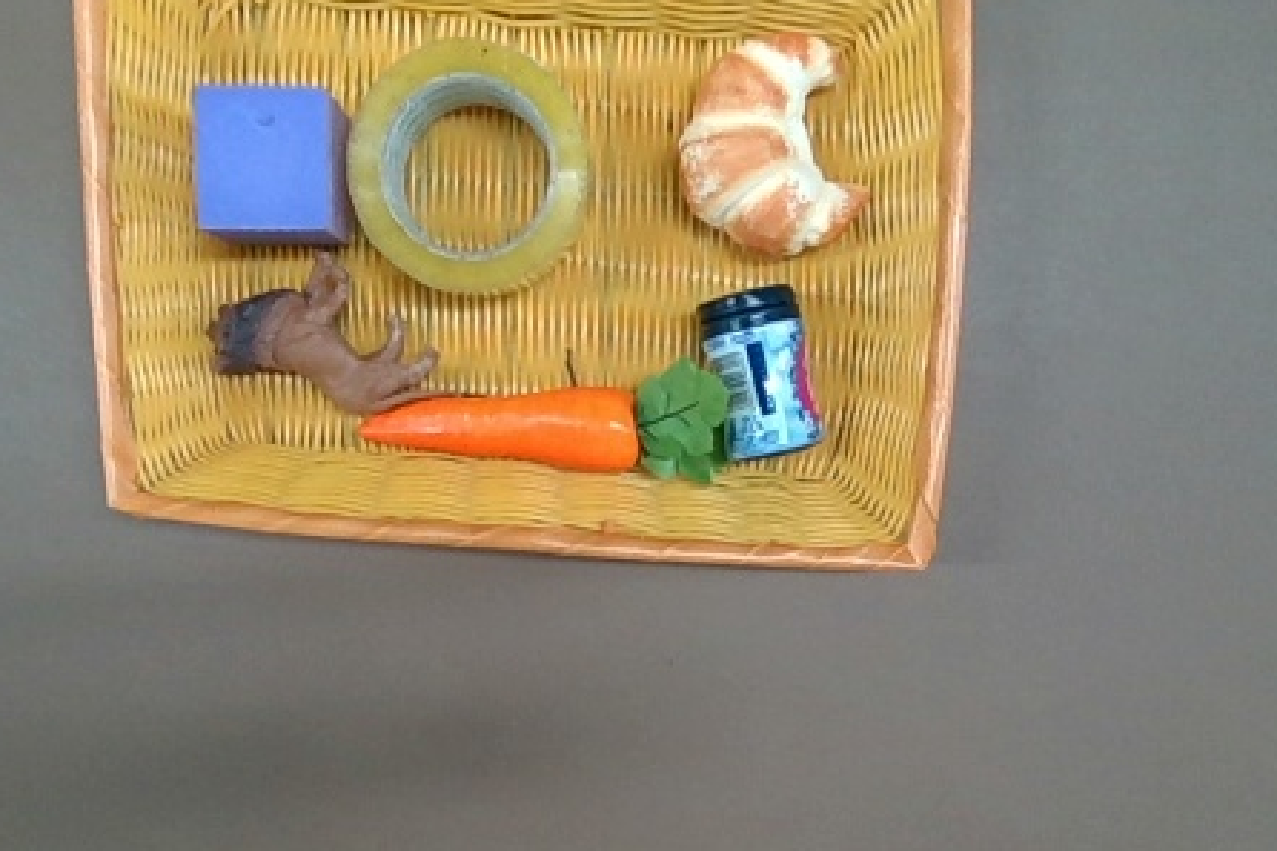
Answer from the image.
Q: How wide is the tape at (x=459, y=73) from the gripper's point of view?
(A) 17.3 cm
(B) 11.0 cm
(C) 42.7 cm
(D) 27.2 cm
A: B
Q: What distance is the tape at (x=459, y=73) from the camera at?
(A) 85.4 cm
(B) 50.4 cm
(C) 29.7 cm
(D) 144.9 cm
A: B
